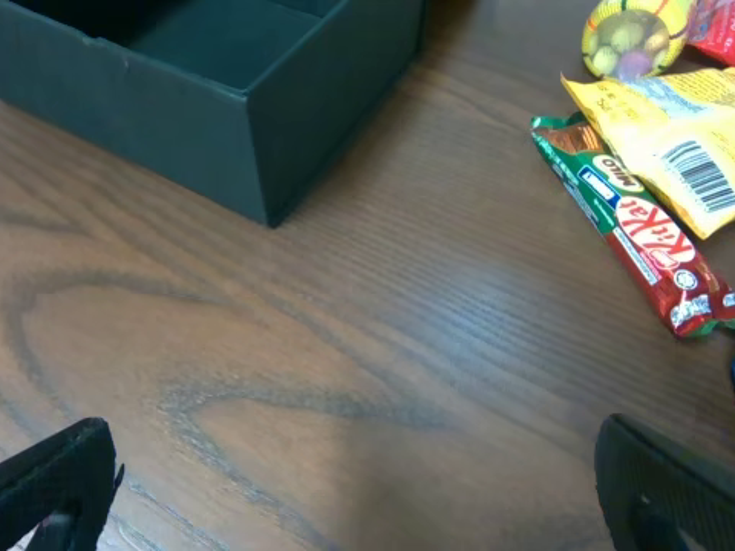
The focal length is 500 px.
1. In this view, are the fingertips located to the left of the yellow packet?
Yes
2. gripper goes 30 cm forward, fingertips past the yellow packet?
Yes
